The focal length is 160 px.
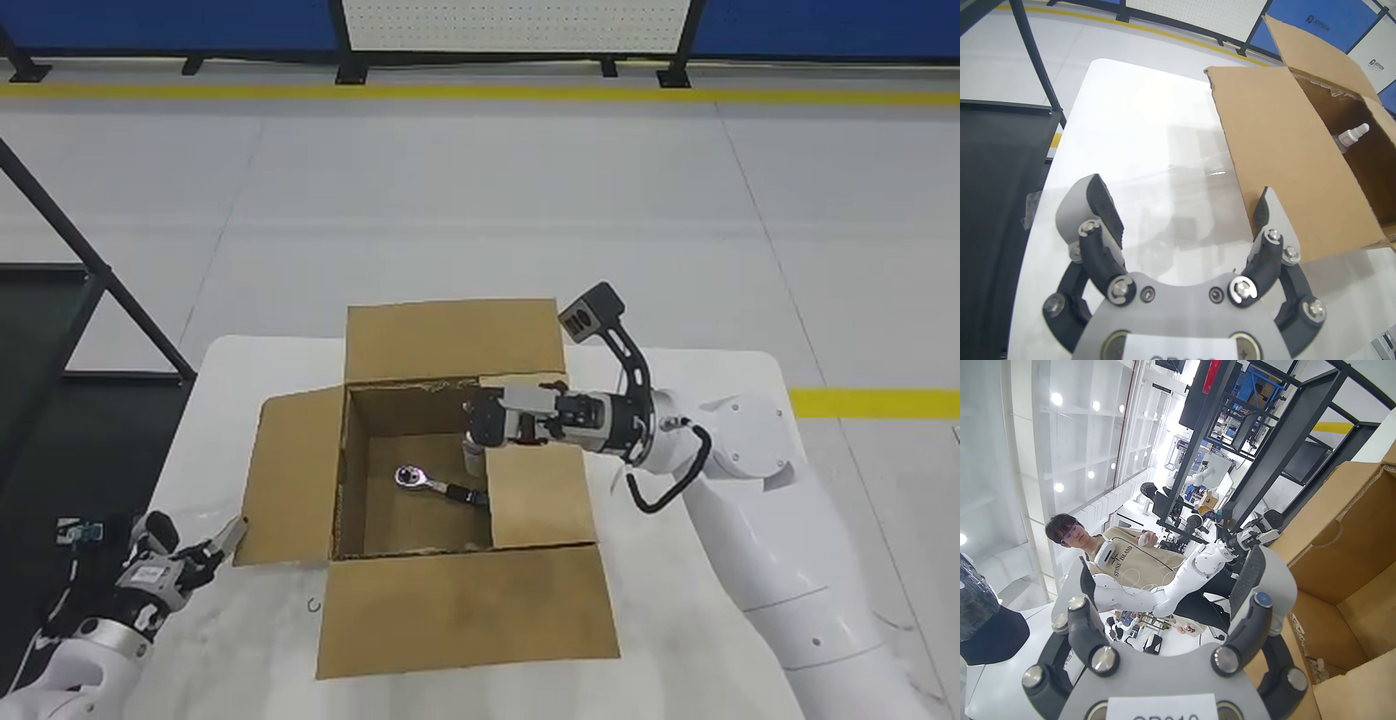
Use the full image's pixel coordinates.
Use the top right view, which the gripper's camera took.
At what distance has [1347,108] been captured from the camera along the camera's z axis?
28.8cm

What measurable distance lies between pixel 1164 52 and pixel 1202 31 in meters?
0.67

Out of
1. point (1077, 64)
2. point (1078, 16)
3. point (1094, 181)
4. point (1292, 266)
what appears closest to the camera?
point (1292, 266)

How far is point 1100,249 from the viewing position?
7.4cm

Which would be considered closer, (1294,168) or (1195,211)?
(1294,168)

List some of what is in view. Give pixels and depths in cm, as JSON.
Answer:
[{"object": "brown corrugated cardboard box", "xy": [1283, 152], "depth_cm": 15.3}]

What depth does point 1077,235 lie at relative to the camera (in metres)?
0.08

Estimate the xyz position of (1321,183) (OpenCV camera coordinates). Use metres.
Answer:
(0.127, 0.003, 0.143)

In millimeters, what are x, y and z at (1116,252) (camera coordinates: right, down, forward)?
(-35, 39, 86)

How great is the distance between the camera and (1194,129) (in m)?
0.34

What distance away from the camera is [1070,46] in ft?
4.17

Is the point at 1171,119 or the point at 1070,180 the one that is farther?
the point at 1171,119

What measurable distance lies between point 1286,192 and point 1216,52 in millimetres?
2278

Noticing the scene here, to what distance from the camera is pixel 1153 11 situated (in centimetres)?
162.8

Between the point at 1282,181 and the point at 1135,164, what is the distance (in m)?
0.21

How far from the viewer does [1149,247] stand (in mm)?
220

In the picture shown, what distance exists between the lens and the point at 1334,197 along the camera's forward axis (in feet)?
0.46

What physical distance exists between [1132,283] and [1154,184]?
0.677 ft
